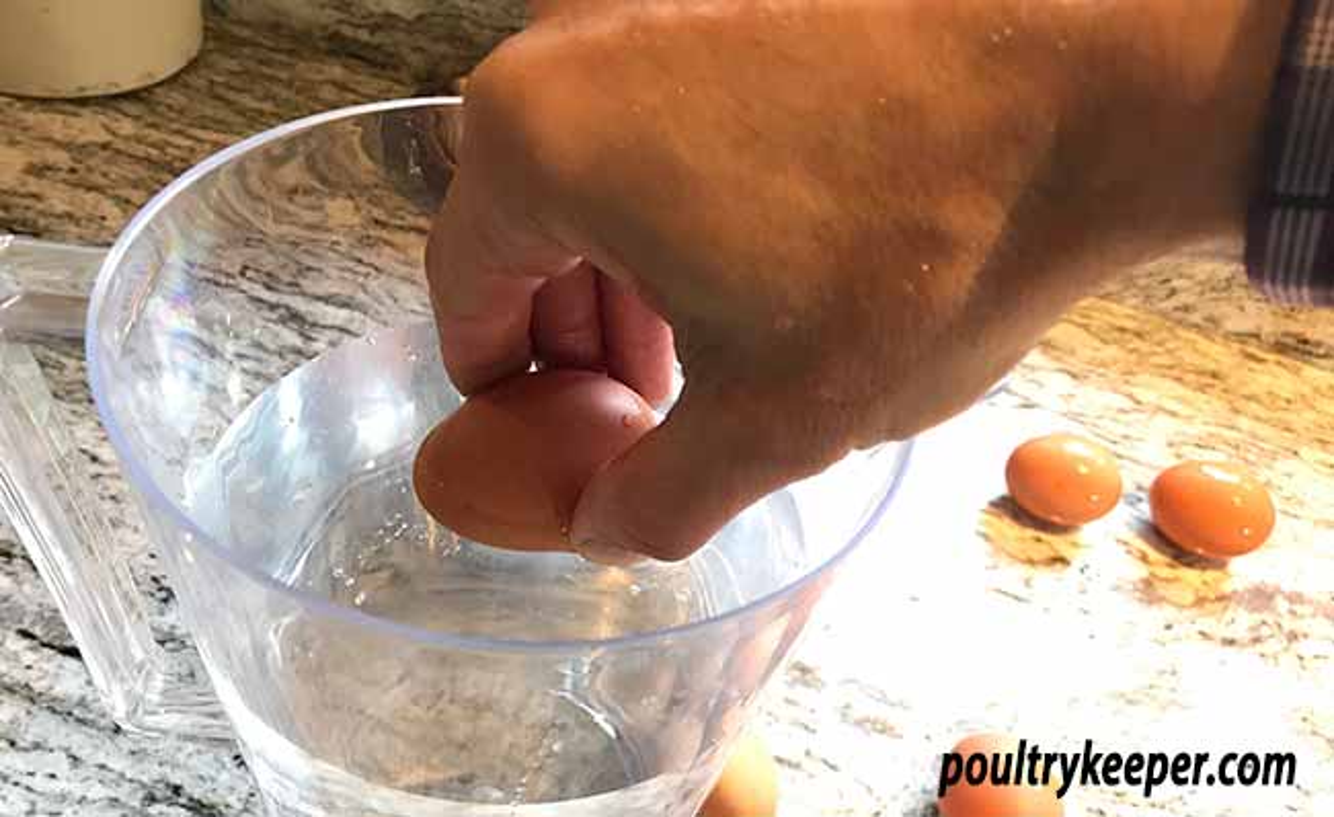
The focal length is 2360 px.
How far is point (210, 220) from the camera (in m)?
0.54
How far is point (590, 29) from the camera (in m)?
0.42
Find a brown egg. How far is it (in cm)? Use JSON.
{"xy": [526, 456], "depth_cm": 52.5}
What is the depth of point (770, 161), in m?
0.41
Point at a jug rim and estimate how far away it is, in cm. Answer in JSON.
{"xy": [337, 608], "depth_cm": 44.5}
